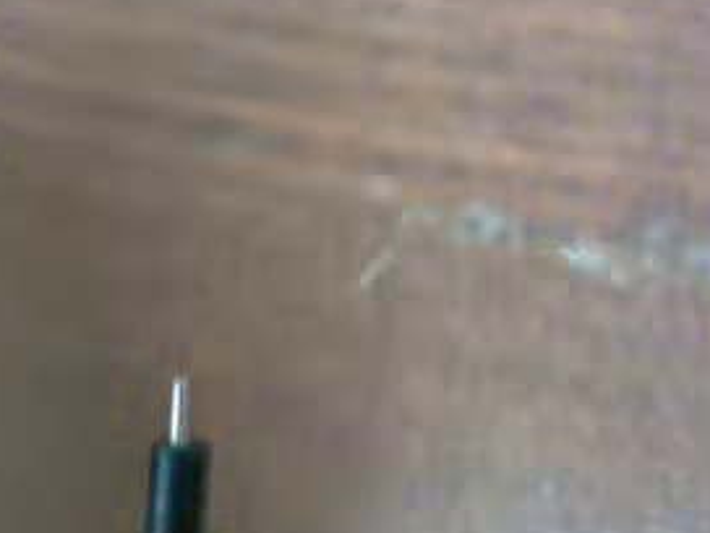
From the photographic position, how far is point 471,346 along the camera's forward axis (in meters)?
0.125

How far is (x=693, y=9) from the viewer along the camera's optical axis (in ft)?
0.462

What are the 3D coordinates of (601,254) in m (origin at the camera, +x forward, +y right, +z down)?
(0.131, 0.034, -0.001)

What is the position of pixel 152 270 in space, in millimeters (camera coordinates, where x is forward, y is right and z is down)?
(119, -29, 1)

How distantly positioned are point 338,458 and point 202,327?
0.026m

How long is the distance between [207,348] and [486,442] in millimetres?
41

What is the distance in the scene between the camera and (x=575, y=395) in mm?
126

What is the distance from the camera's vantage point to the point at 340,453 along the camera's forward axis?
0.119 m

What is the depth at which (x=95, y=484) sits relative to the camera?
0.112 meters

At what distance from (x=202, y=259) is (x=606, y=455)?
0.206 ft

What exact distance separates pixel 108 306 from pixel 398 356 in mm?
42

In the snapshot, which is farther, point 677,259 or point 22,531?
point 677,259

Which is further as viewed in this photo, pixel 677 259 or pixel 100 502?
pixel 677 259

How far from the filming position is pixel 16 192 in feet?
0.386

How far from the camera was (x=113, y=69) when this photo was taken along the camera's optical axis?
0.124 meters

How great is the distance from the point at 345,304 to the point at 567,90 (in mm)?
46

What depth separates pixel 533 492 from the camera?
123 millimetres

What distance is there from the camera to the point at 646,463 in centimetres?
12.6

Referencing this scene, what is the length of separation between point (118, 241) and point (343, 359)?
0.036 m

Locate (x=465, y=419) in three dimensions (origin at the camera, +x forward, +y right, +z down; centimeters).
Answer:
(12.3, 1.5, 2.1)
